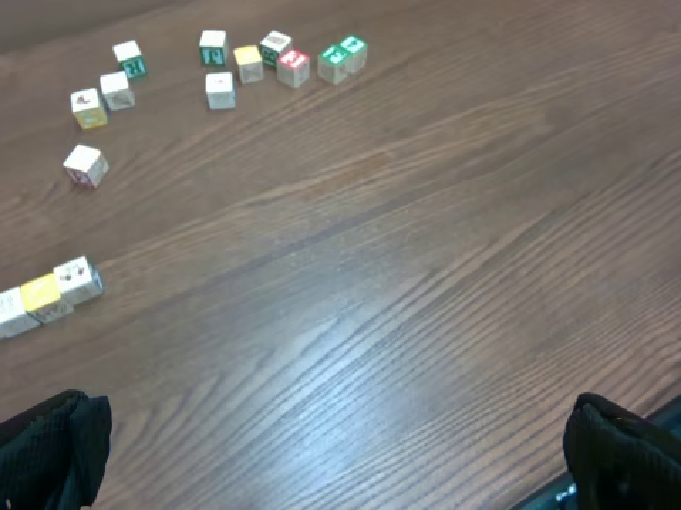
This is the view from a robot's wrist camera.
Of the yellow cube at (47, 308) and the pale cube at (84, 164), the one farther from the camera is the pale cube.
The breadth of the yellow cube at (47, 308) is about 3.2 cm.
